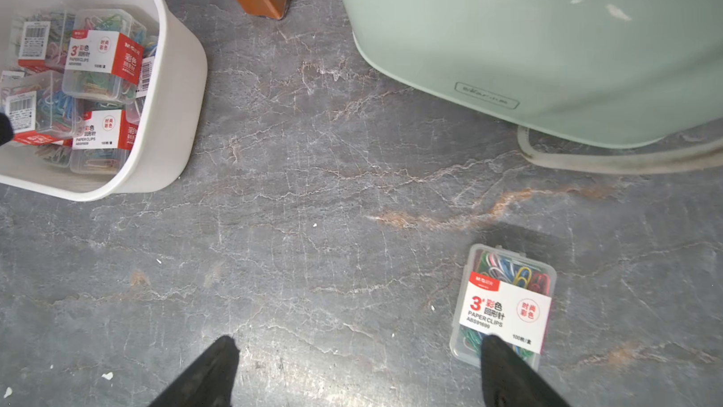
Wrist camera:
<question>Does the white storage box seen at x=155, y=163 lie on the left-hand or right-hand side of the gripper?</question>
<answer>Left.</answer>
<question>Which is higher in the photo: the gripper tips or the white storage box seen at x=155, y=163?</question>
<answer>The white storage box seen at x=155, y=163.</answer>
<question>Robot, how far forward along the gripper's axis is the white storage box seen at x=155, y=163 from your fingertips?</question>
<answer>Approximately 14.4 cm.</answer>
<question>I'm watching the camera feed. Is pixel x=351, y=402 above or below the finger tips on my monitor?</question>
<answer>Below.</answer>
